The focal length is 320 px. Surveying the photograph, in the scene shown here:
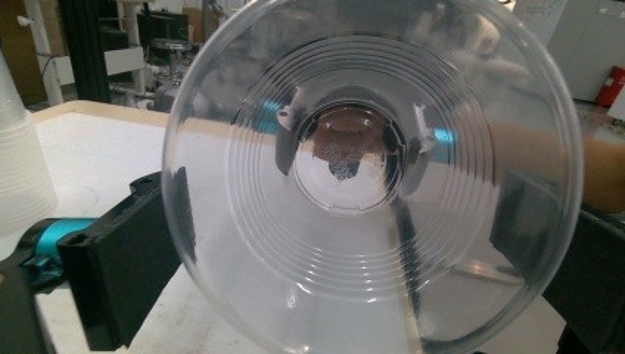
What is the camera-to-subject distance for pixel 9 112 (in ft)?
0.808

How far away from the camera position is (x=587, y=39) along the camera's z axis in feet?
15.106

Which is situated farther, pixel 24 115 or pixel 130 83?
pixel 130 83

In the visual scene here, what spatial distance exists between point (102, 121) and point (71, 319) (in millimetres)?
384

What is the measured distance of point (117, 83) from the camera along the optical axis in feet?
8.572

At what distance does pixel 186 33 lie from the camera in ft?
10.628

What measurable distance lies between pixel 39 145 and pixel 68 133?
20.6 centimetres

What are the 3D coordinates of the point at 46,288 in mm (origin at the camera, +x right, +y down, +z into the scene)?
(-51, 21, 61)

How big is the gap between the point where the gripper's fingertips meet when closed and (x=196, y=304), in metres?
0.180

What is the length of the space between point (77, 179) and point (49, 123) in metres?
0.194

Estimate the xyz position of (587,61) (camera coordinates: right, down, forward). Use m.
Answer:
(4.075, -1.720, 4.713)

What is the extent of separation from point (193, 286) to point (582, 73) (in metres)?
6.389

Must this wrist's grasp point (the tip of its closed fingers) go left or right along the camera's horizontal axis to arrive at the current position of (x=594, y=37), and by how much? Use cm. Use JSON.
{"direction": "right", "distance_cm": 405.5}

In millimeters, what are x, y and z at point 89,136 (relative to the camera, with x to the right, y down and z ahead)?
(-319, -58, 453)

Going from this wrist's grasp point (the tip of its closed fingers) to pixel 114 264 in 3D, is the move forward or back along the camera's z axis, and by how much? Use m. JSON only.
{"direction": "back", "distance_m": 0.052}

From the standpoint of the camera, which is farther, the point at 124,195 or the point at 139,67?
the point at 139,67

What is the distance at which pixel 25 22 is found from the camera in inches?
65.47

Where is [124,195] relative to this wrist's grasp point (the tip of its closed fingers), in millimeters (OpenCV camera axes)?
(-213, 12, 230)

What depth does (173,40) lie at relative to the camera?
3.076 m

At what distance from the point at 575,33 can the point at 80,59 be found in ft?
19.747

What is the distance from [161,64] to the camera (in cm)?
301.4

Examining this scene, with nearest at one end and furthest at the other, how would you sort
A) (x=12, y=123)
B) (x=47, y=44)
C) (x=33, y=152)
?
(x=12, y=123) → (x=33, y=152) → (x=47, y=44)

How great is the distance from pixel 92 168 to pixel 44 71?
1931mm

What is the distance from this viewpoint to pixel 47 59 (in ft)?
5.768

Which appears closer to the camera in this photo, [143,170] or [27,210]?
[27,210]

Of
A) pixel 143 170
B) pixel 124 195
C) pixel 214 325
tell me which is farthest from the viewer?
pixel 143 170

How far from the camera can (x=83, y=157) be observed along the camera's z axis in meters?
0.402
